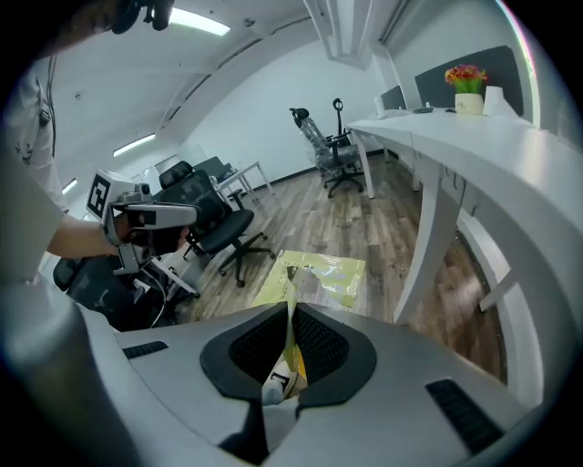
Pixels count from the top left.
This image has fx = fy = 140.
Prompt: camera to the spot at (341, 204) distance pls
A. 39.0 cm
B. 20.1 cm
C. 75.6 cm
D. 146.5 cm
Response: D

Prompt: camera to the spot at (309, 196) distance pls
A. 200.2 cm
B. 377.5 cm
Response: A

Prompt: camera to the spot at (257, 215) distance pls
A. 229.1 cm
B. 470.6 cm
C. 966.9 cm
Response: A

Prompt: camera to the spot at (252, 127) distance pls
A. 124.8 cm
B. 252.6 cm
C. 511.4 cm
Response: B

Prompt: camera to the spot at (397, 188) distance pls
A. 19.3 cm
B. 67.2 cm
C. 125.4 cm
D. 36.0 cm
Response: C

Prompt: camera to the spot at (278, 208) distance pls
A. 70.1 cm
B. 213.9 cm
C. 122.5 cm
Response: B

